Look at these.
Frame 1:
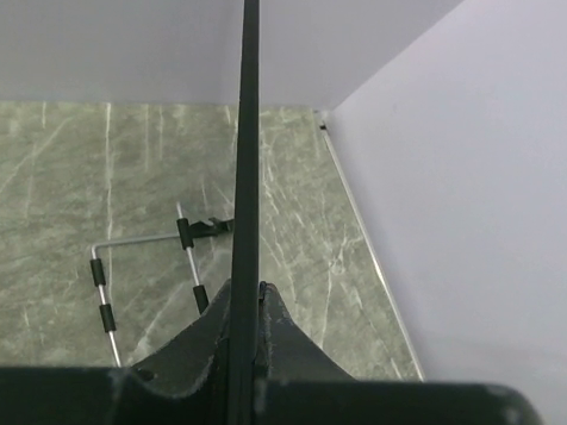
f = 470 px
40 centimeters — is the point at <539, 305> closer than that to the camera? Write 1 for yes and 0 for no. 0
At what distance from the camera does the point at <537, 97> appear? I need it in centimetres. 54.5
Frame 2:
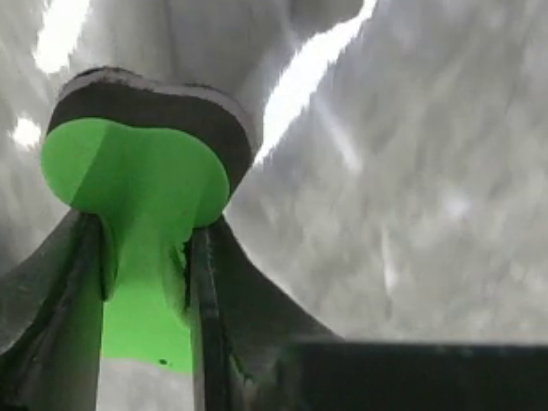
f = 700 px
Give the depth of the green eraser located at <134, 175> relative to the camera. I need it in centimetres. 11.5
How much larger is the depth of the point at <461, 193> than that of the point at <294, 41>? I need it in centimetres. 2.6
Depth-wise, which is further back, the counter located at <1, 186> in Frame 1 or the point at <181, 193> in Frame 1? point at <181, 193> in Frame 1
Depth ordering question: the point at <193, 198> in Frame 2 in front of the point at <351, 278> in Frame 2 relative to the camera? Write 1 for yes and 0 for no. 1
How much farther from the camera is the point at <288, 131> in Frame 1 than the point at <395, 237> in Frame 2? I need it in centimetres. 49.8
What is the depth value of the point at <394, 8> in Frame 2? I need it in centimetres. 14.0
